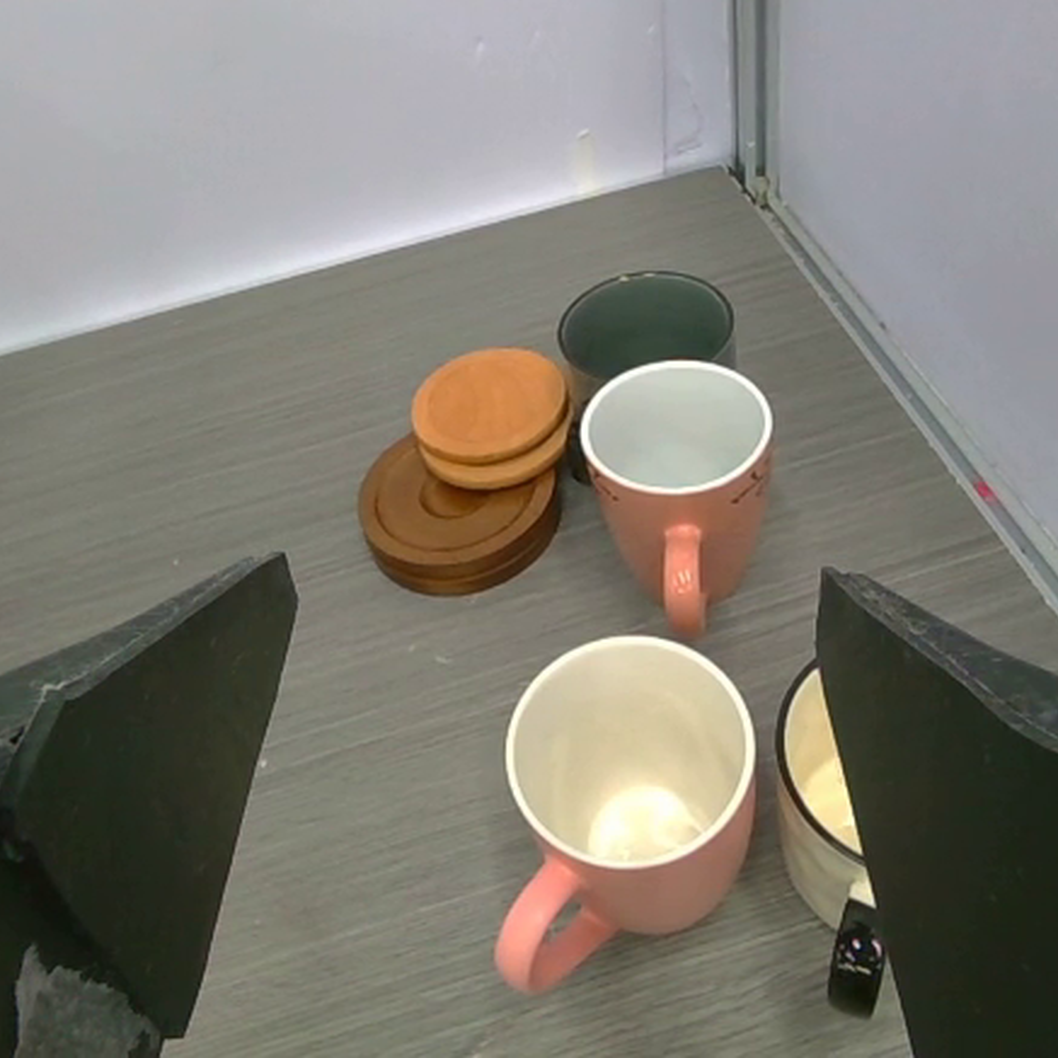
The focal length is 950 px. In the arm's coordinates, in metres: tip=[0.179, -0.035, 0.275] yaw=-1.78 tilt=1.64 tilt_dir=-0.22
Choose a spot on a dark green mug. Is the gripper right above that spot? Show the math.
Dark green mug: pixel (645, 318)
Spot straight below the gripper: (687, 1036)
Offset right in the picture ≈ 0.009 m (as if seen from straight overhead; perspective puts the point's pixel left of the landing spot)
Offset up in the picture ≈ 0.327 m
Picture right, in the arm's axes = (cos(yaw), sin(yaw)) = (cos(-1.78), sin(-1.78)) = (-0.208, -0.978)
Picture up, in the arm's axes = (-sin(yaw), cos(yaw)) = (0.978, -0.208)
Move = offset right × picture right + offset up × picture up = 0.009 × (-0.208, -0.978) + 0.327 × (0.978, -0.208) = (0.318, -0.077) m
Goal = tip + move = (0.179, -0.035) + (0.318, -0.077) = (0.497, -0.112) m
Length of the move = √(0.318² + (-0.077)²) = 0.327 m
Lined up (within 0.02 m)? 0.327 ≥ 0.02, so no
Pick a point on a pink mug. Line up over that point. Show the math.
Pink mug: pixel (628, 737)
Spot straight below the gripper: (687, 1036)
Offset right in the picture ≈ -0.011 m
Offset up in the picture ≈ 0.090 m
Picture right, in the arm's axes = (cos(yaw), sin(yaw)) = (cos(-1.78), sin(-1.78)) = (-0.208, -0.978)
Picture up, in the arm's axes = (-sin(yaw), cos(yaw)) = (0.978, -0.208)
Move = offset right × picture right + offset up × picture up = -0.011 × (-0.208, -0.978) + 0.090 × (0.978, -0.208) = (0.090, -0.008) m
Goal = tip + move = (0.179, -0.035) + (0.090, -0.008) = (0.269, -0.043) m
Length of the move = √(0.090² + (-0.008)²) = 0.090 m
Lined up before moving (within 0.02 m)? 0.090 ≥ 0.02, so no
